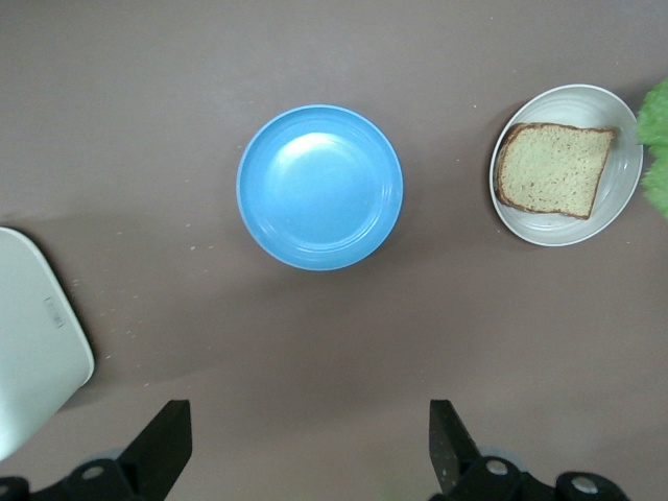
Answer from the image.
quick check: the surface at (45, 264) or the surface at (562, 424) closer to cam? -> surface at (45, 264)
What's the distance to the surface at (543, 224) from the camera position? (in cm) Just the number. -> 53.0
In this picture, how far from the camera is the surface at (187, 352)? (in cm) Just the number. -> 55.7
